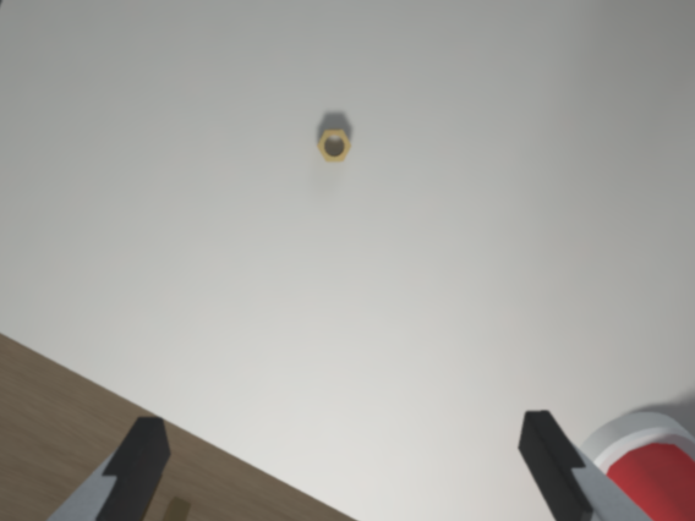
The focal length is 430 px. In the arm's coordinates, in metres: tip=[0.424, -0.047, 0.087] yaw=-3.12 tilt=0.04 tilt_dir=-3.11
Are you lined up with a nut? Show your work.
Nut: pixel (344, 151)
Where the gripper would land: (330, 250)
Gap right in the image ≈ 0.008 m
Gap up in the image ≈ 0.058 m
Image right, in the arm's axes = (cos(yaw), sin(yaw)) = (cos(-3.12), sin(-3.12)) = (-1.000, -0.022)
Image up, in the arm's axes = (-sin(yaw), cos(yaw)) = (0.022, -1.000)
Move = gap right × image right + gap up × image up = 0.008 × (-1.000, -0.022) + 0.058 × (0.022, -1.000) = (-0.007, -0.058) m
New position = tip + move = (0.424, -0.047) + (-0.007, -0.058) = (0.417, -0.105) m
Distance to move = √((-0.007)² + (-0.058)²) = 0.058 m
Lined up (within 0.02 m)? 0.058 ≥ 0.02, so no
